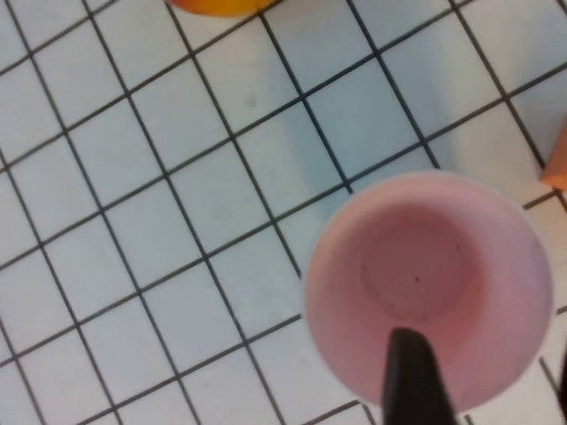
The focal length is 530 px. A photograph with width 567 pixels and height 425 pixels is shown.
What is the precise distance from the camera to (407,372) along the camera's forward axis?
0.301 feet

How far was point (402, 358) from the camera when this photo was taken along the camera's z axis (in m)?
0.098

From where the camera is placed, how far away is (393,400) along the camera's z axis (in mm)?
84

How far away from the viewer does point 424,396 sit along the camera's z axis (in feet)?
0.278
